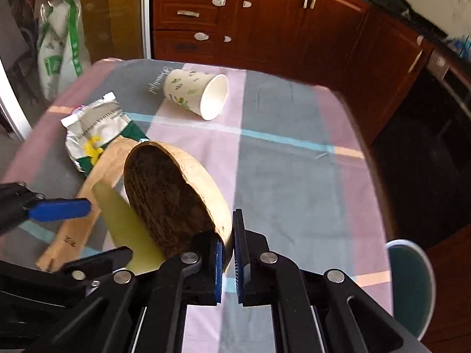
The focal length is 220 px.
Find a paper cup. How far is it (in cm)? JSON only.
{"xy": [202, 93], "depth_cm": 27.2}
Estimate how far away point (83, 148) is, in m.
0.236
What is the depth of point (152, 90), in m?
0.353
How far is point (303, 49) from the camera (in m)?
1.075
